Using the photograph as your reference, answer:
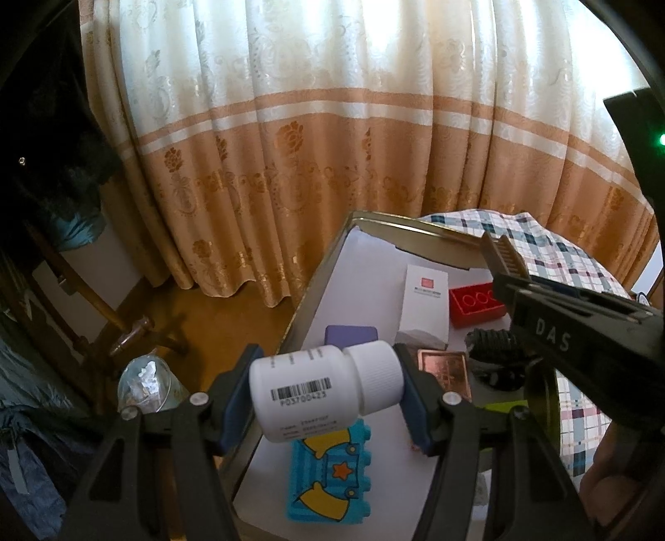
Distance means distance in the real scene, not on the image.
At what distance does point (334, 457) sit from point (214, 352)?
34.89 inches

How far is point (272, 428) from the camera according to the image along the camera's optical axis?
0.075m

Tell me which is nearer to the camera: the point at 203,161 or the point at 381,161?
the point at 381,161

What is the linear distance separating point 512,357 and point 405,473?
0.359 feet

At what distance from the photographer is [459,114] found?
371 millimetres

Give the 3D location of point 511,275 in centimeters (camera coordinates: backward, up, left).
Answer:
(-12.8, 0.6, -11.7)

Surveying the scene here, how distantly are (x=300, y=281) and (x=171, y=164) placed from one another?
0.573 m

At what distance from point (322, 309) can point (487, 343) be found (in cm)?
13.4

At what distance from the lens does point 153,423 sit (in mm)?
61

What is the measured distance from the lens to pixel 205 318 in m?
0.977

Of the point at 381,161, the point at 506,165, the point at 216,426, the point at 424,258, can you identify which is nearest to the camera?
the point at 216,426

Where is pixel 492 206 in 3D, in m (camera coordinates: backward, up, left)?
(-0.461, 0.176, -0.374)

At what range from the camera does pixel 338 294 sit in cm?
22.4

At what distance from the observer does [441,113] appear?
0.390 m

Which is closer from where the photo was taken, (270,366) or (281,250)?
(270,366)

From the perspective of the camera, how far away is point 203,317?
0.980 m

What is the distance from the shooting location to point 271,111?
454mm

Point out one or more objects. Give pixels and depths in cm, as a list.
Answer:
- white box (425, 303): 19.2 cm
- red brick (477, 303): 19.8 cm
- white pill bottle (320, 391): 8.0 cm
- blue toy brick (328, 478): 10.2 cm
- metal tray (320, 283): 21.0 cm
- dark clip (494, 345): 14.7 cm
